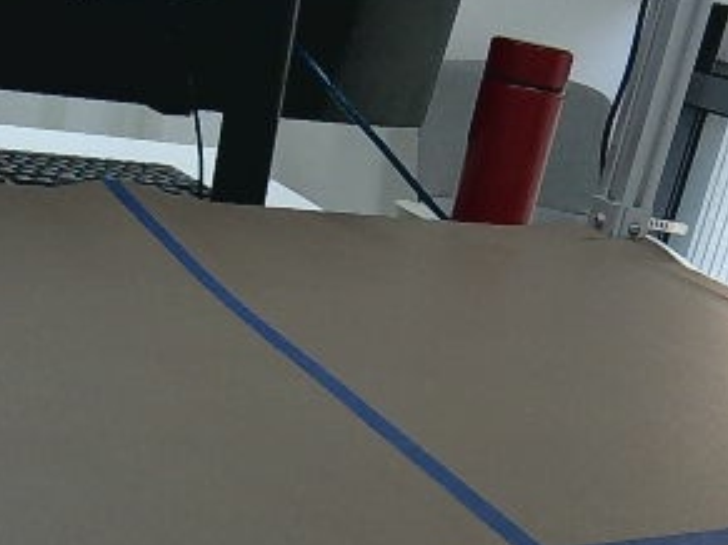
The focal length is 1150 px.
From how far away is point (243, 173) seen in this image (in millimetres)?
771

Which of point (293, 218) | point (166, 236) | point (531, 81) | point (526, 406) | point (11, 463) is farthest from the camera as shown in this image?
point (531, 81)

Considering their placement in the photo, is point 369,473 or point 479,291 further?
point 479,291

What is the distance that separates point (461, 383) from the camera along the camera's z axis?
0.475 m

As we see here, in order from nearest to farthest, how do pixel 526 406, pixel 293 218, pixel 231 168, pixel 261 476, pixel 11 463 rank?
pixel 11 463 < pixel 261 476 < pixel 526 406 < pixel 293 218 < pixel 231 168

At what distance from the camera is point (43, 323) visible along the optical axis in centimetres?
44.2

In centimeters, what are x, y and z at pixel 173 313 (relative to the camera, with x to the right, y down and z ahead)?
(-8.0, 1.8, 48.6)

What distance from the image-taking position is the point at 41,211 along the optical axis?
59.5cm

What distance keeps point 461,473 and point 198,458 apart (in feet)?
0.299

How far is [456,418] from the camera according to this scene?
1.433ft

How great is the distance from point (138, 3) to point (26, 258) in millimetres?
315

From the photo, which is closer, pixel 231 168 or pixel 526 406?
pixel 526 406

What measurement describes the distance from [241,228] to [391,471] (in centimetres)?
29.5

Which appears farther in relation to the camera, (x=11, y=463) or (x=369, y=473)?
(x=369, y=473)

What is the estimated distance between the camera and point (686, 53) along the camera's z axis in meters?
0.808

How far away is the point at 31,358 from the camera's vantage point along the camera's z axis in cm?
40.7

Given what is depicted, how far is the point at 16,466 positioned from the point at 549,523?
0.166 meters

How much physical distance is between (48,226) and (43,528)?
293 mm

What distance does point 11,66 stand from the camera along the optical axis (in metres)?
0.742

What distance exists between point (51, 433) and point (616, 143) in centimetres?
57.4

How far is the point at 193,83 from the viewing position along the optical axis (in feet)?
2.722

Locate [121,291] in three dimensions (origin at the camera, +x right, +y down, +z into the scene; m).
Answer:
(-0.105, 0.008, 0.501)

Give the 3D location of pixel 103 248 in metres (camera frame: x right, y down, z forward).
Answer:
(-0.125, -0.011, 0.556)
